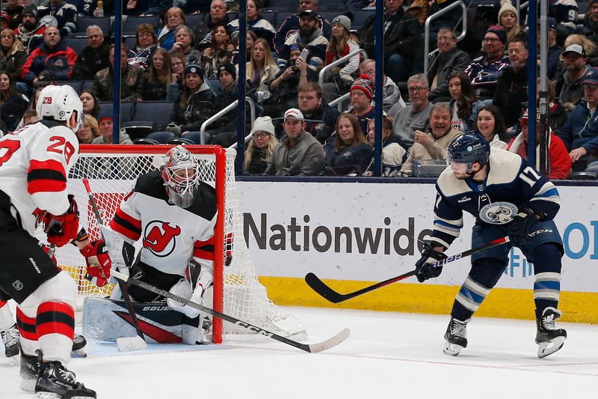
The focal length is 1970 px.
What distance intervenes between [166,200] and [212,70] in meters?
5.94

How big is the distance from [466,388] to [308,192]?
5.01 meters

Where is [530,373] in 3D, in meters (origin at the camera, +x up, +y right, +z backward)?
(-0.68, 0.91, -7.75)

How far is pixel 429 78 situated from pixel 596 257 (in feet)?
9.02

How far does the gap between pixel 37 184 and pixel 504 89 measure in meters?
6.10

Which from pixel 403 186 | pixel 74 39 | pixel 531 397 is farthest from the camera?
pixel 74 39

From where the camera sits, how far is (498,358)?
28.1 ft

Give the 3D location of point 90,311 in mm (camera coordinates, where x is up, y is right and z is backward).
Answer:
(-517, -964, -9102)

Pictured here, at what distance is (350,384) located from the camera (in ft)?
23.5

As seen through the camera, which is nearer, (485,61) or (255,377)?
(255,377)

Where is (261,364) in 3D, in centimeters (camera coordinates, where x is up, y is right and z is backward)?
(-67, -15, -803)

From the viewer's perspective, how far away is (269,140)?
12.9 meters

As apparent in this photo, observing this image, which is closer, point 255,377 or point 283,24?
point 255,377

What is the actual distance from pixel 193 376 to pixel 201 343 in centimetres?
167

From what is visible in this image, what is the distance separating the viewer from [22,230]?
6.60 meters

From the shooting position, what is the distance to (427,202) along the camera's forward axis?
1139 cm

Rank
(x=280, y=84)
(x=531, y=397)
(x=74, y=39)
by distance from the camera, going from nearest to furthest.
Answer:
(x=531, y=397), (x=280, y=84), (x=74, y=39)

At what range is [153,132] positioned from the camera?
1477cm

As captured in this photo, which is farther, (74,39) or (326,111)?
(74,39)

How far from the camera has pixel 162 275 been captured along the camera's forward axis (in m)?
9.16

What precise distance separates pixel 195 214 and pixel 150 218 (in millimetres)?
216

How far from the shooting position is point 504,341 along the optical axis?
958 centimetres

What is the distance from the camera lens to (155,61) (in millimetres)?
15570
